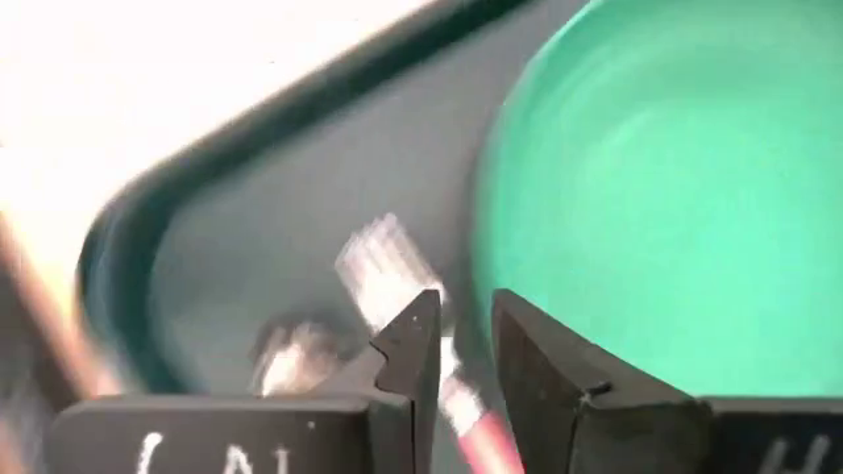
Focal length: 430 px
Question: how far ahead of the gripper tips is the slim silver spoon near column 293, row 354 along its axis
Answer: Around 7.2 centimeters to go.

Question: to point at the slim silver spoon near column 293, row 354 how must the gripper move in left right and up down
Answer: I'd say 7.2 centimeters left and 6.3 centimeters down.

